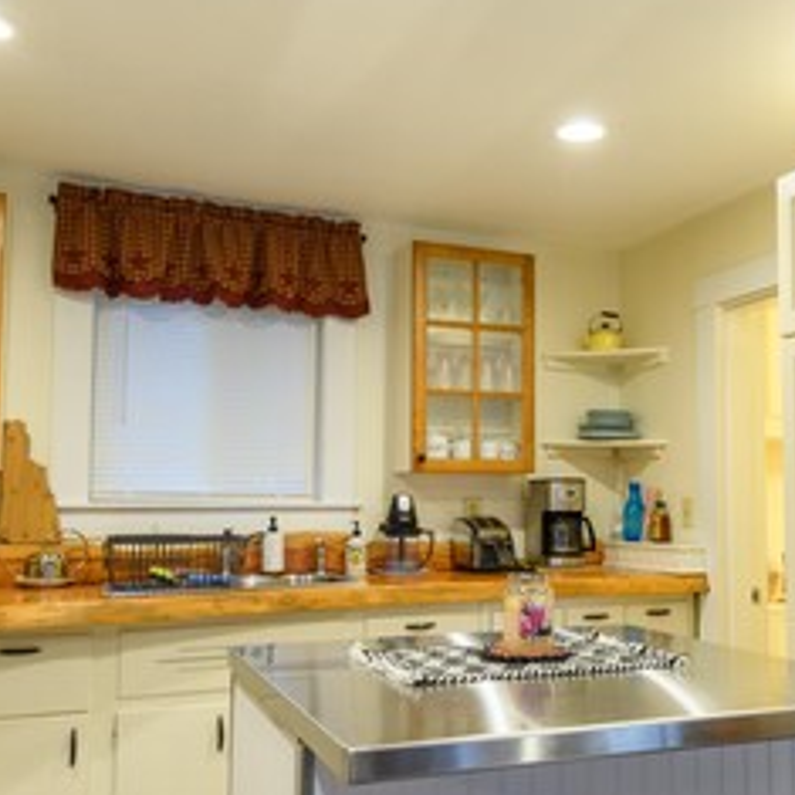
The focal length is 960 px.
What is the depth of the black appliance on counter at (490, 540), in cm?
390.4
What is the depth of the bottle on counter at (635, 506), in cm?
416.8
